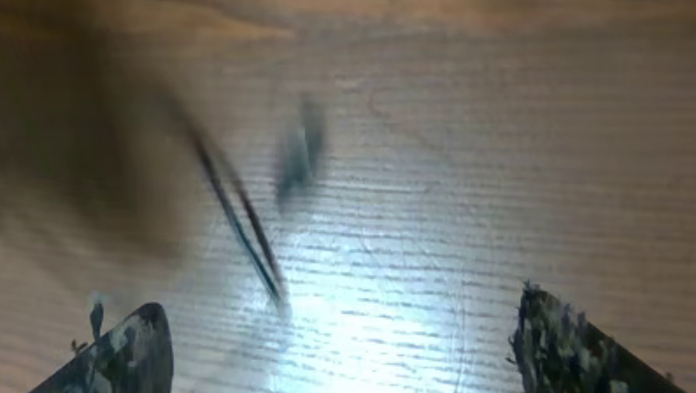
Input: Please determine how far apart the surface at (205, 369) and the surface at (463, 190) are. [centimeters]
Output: 14.0 centimeters
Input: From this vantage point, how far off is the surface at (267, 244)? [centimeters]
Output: 23.6 centimeters
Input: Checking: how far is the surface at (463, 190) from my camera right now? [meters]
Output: 0.213 meters
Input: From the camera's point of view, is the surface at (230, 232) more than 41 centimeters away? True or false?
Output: false
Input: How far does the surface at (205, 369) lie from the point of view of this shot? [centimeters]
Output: 25.7 centimeters
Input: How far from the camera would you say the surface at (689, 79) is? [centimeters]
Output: 18.7 centimeters
